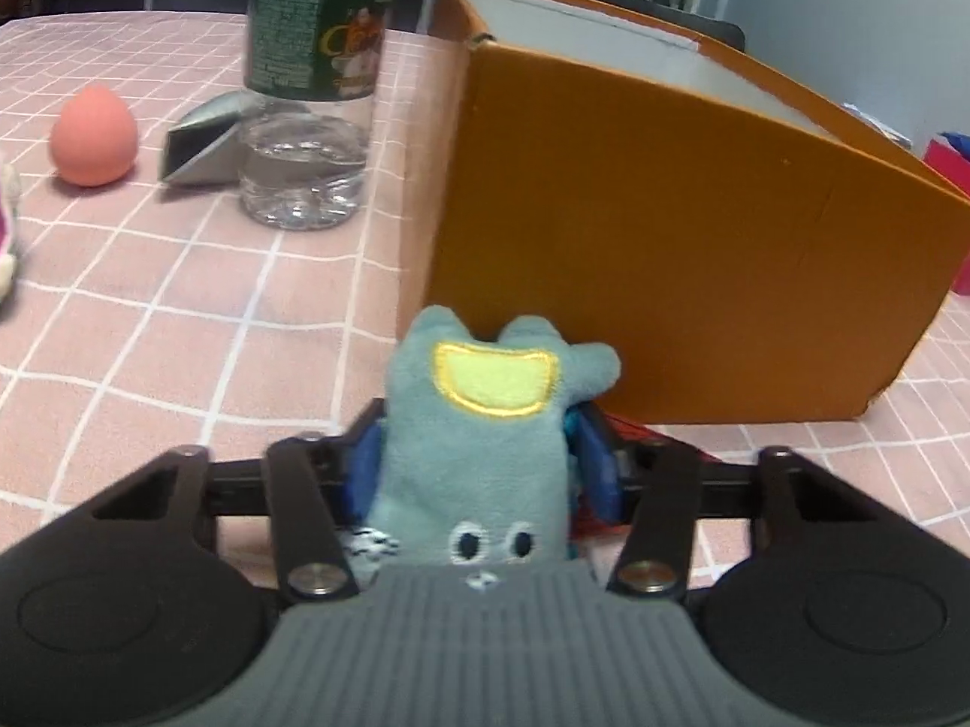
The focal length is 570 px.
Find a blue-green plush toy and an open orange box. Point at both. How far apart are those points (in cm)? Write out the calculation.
Blue-green plush toy: at (485, 420), depth: about 12.8 cm
Open orange box: at (681, 241), depth: about 14.4 cm
Difference across the image: about 6.8 cm
Depth difference = 14.4 - 12.8 = 1.6 cm
Straight-line distance = sqrt(difference across the image^2 + depth difference^2) = sqrt(6.8^2 + 1.6^2) = 7.0 cm
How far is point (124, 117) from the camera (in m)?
0.229
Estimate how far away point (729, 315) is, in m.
0.162
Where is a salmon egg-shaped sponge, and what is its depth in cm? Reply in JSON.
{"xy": [95, 138], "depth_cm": 21.5}
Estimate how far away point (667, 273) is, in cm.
15.0
